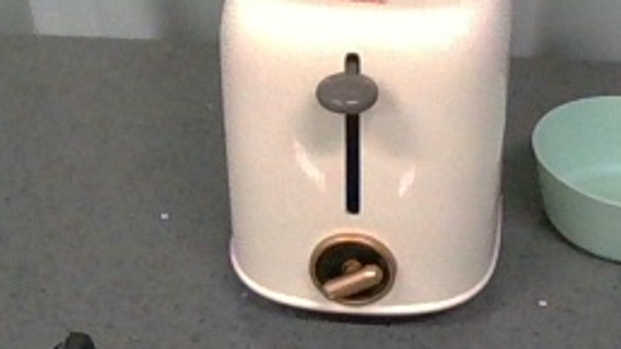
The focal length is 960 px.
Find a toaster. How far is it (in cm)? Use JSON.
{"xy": [362, 80], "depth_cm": 37.7}
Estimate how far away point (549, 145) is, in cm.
56.1
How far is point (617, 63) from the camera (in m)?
0.742
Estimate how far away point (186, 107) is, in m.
0.662
